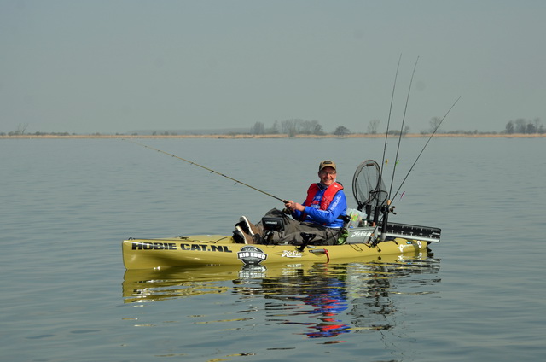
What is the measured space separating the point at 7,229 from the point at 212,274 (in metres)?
8.49

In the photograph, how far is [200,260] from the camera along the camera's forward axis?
1370cm

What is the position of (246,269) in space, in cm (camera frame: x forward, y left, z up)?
(1370, 47, -156)

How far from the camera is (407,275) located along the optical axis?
43.6 ft

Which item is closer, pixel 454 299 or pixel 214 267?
pixel 454 299

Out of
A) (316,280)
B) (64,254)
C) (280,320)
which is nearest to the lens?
(280,320)

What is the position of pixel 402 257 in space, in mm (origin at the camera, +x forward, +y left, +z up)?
(15320, -2547, -1505)

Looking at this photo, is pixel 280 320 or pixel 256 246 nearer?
pixel 280 320

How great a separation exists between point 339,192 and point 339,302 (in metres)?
3.56

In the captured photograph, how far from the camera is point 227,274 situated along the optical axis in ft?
43.6

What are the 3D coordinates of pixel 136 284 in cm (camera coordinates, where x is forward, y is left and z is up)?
(1248, 220, -166)

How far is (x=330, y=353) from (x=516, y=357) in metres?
1.98

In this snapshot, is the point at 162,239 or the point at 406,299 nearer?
the point at 406,299

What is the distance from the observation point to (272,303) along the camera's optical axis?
1095 centimetres

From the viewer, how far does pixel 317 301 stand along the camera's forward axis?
11031mm

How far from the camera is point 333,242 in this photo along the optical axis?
48.1 feet

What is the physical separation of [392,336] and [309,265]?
4.96 meters

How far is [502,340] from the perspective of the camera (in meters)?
8.95

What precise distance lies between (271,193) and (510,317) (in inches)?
759

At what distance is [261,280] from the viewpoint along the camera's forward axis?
41.8ft

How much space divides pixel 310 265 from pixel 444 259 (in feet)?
9.36

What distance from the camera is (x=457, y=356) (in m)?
8.34

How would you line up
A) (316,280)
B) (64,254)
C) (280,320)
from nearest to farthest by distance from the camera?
(280,320) → (316,280) → (64,254)
